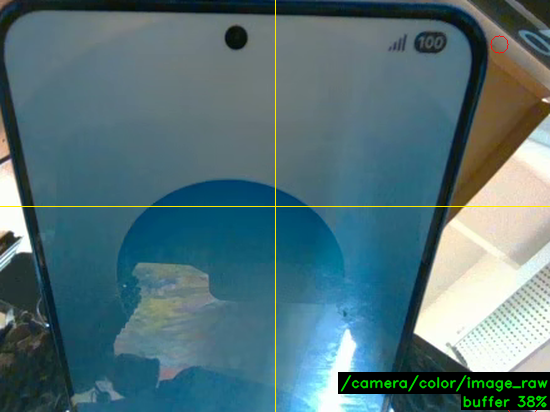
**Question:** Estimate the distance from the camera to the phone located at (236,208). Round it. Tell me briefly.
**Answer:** Estimated at 7 cm.

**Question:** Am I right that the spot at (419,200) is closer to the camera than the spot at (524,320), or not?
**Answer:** yes

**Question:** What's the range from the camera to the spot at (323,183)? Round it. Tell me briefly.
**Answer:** 7 cm from the camera.

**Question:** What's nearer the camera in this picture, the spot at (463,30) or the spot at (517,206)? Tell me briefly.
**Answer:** The spot at (463,30) is nearer the lens.

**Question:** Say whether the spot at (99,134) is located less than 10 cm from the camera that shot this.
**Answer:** yes

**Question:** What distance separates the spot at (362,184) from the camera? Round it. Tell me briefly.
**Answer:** About 7 cm from the camera.

